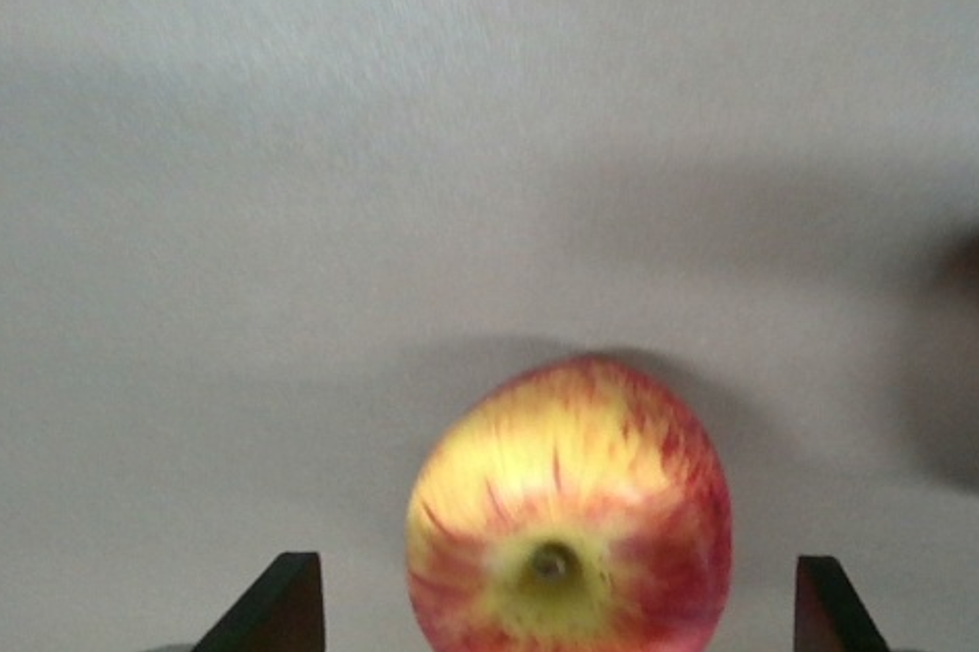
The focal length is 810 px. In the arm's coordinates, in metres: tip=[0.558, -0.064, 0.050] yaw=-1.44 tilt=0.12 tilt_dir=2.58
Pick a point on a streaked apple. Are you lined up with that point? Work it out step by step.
Streaked apple: pixel (568, 541)
Where the gripper would land: (558, 599)
Gap right in the image ≈ 0.003 m
Gap up in the image ≈ 0.014 m
Image right, in the arm's axes = (cos(yaw), sin(yaw)) = (cos(-1.44), sin(-1.44)) = (0.130, -0.991)
Image up, in the arm's axes = (-sin(yaw), cos(yaw)) = (0.991, 0.130)
Move = gap right · image right + gap up · image up = 0.003 · (0.130, -0.991) + 0.014 · (0.991, 0.130) = (0.014, -0.001) m
New position = tip + move = (0.558, -0.064) + (0.014, -0.001) = (0.572, -0.065) m
Length of the move = √(0.014² + (-0.001)²) = 0.014 m
Lined up (within 0.02 m)? 0.014 < 0.02, so yes
